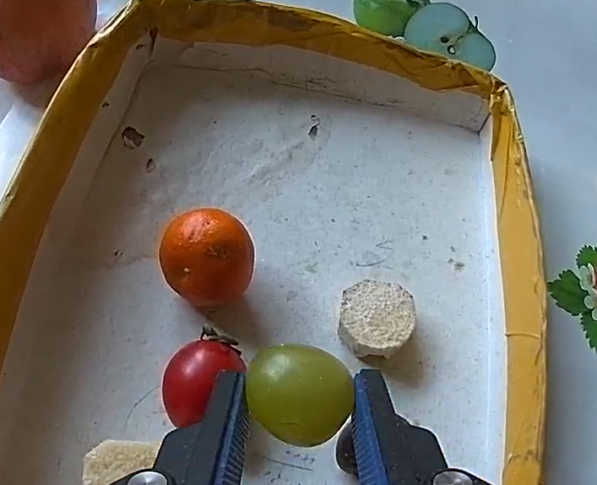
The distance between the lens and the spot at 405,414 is 189 millimeters.
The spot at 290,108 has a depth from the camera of 249 millimeters.
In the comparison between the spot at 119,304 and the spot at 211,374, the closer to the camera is the spot at 211,374.
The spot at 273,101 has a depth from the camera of 249 millimeters.
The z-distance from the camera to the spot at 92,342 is 186 millimeters.
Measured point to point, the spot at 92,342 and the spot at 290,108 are 142 millimeters apart.
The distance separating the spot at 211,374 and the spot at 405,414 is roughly 78 millimeters.
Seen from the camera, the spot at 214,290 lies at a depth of 182 millimeters.
